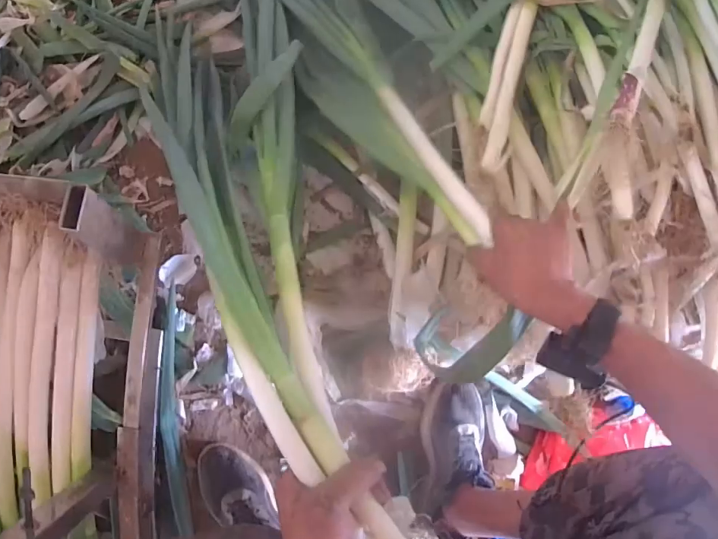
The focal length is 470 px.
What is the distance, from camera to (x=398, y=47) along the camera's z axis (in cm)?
67.9

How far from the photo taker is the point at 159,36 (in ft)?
2.250

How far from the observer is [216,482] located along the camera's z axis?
24.22 inches

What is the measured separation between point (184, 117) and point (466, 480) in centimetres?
64.8

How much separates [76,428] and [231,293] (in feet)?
0.829

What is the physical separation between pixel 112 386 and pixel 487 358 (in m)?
0.539

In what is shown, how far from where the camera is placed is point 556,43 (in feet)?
1.752

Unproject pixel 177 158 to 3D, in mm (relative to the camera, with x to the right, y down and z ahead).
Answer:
(-209, -125, 497)

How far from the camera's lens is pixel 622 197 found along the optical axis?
1.476 feet

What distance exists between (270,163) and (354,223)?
23.6 centimetres

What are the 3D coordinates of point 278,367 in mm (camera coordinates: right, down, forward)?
(-67, 82, 384)

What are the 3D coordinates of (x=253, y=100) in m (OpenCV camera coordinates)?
(-0.136, -0.213, 0.554)

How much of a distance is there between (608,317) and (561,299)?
1.79 inches

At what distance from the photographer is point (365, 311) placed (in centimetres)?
69.8

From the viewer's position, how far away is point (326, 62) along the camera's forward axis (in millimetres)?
657

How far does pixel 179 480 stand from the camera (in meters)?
0.632

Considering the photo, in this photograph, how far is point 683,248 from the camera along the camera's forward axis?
1.567ft

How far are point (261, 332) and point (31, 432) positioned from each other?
0.313m

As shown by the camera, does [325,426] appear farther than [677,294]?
No
